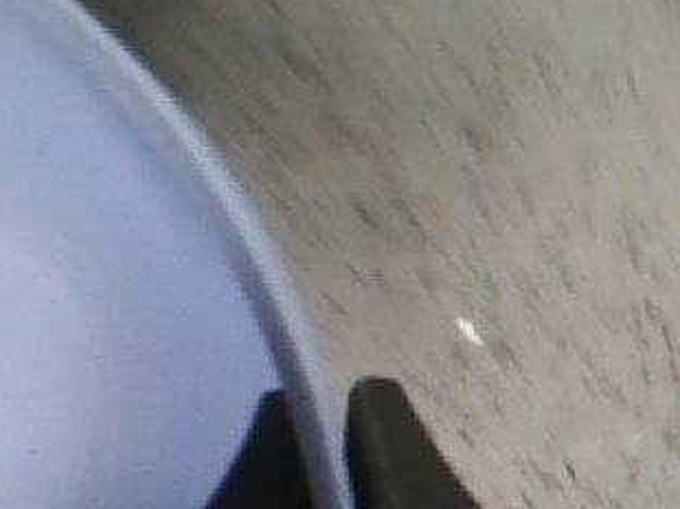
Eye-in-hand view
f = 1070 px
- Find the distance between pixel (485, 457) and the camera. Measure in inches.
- 8.3in
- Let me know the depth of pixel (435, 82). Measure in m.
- 0.211m
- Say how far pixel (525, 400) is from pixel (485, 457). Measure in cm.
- 1.3cm
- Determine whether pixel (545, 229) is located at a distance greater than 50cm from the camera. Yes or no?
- no
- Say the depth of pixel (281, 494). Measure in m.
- 0.091m
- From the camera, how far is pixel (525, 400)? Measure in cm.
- 21.0cm
